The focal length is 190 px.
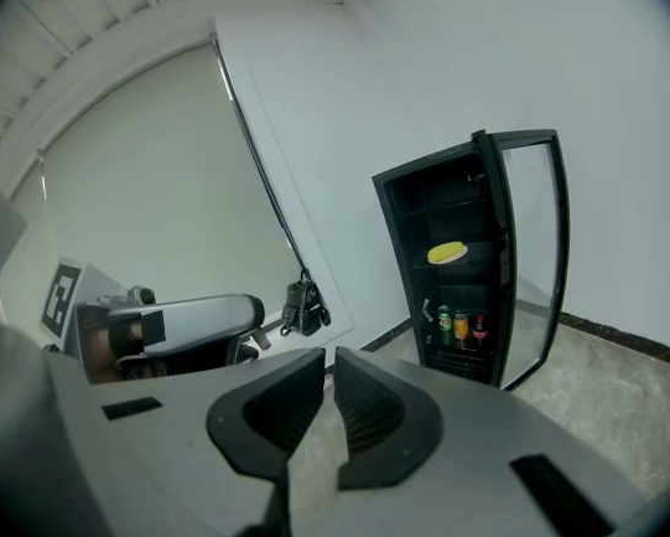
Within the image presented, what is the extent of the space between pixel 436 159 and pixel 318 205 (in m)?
0.646

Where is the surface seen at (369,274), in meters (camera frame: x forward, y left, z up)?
(1.124, -0.210, -0.038)

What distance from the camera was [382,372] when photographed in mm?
77

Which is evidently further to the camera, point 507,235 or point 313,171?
point 313,171

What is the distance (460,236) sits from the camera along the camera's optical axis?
0.720 meters

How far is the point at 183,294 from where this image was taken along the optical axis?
1.020m

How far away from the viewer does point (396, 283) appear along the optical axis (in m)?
1.184

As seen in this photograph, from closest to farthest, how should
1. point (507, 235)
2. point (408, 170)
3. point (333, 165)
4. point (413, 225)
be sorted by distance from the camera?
point (507, 235), point (408, 170), point (413, 225), point (333, 165)

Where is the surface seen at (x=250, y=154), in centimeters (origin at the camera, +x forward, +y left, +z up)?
(98.7, 52.6, 70.3)

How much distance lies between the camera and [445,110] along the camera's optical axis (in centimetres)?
83.8

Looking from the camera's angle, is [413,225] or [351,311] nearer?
[413,225]

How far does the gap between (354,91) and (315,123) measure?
37.8 cm

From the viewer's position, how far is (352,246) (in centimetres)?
106.6

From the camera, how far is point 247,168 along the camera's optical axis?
1.002 m

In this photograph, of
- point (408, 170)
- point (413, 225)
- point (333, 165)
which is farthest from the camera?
point (333, 165)

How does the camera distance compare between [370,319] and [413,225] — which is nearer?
[413,225]

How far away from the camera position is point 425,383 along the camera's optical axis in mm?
65

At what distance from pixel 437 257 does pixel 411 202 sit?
0.794 feet

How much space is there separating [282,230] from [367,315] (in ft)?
2.517

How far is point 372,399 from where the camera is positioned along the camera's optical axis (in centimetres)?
7.6

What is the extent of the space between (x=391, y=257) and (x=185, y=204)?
4.355 ft

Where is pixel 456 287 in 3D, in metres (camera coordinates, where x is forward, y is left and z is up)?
(0.866, -0.623, -0.101)

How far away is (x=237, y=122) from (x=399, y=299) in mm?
1569
